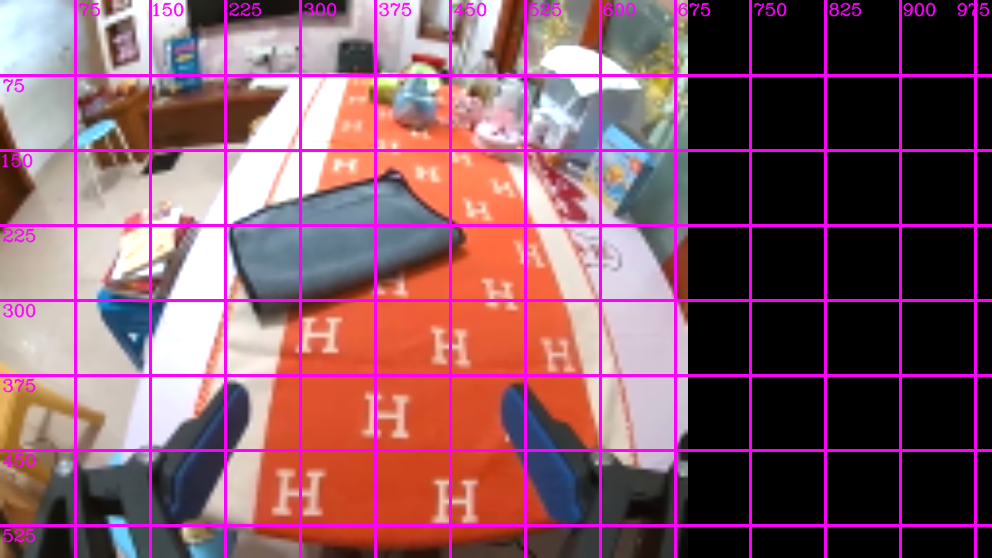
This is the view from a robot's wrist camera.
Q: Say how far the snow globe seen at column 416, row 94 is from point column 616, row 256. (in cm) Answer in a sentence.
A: I get 54.5cm.
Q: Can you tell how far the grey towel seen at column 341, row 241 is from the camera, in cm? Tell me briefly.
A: 45.0cm from the camera.
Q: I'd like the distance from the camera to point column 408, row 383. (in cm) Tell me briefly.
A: Around 33.7cm.
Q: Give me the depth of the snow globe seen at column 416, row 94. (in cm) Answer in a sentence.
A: It's about 65.9cm away.
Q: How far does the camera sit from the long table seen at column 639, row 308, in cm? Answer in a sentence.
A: The depth is 40.1cm.
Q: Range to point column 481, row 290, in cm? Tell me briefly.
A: 41.7cm from the camera.
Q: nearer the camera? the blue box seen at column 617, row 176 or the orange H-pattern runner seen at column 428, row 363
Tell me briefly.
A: the orange H-pattern runner
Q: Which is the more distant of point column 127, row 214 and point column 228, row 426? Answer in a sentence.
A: Point column 127, row 214 sits farther back.
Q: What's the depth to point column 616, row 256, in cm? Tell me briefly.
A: Depth: 47.6cm.
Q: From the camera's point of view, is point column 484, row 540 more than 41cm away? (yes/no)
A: no
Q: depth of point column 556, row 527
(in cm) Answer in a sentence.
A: That's 22.7cm.
